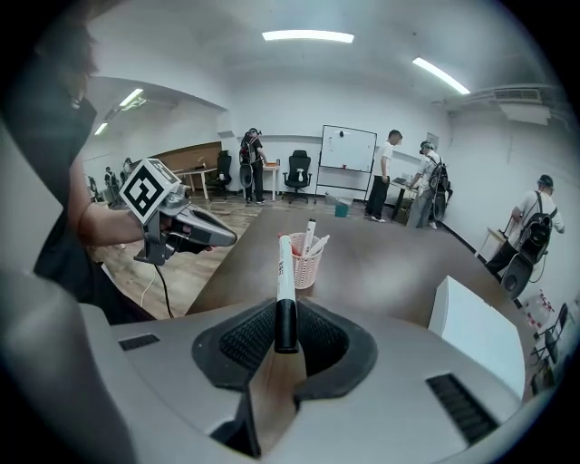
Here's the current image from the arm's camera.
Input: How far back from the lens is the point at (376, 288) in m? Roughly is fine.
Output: Approx. 0.3 metres.
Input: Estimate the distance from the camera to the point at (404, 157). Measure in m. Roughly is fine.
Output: Approx. 2.5 metres.
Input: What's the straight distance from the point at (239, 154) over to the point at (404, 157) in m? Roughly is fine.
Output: Approx. 3.7 metres.
